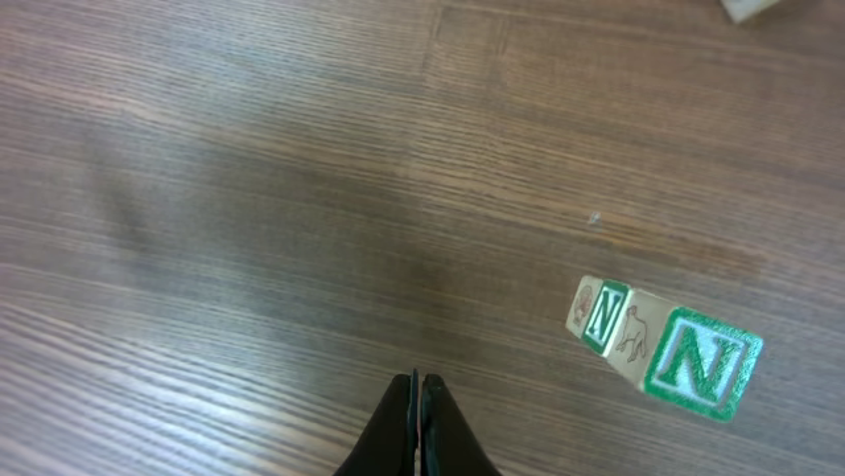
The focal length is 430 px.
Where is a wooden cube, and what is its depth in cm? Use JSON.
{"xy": [684, 356], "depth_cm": 13.4}
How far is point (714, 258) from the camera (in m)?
0.218
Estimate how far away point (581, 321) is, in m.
0.201
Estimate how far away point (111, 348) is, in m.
0.247
